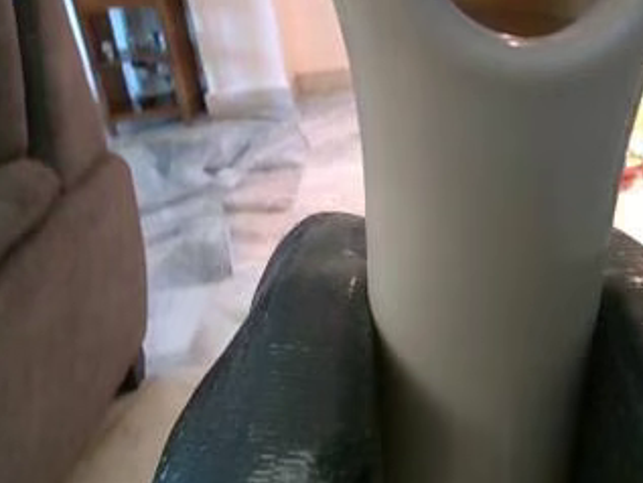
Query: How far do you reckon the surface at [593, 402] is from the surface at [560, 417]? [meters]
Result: Roughly 0.003m.
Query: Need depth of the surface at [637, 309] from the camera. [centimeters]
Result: Roughly 7.2cm.
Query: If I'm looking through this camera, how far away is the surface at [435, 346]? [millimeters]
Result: Roughly 67mm.
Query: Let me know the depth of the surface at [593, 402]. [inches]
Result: Roughly 2.9in.
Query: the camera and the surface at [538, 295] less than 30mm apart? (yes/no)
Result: No.
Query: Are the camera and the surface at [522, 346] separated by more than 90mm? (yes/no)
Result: No.
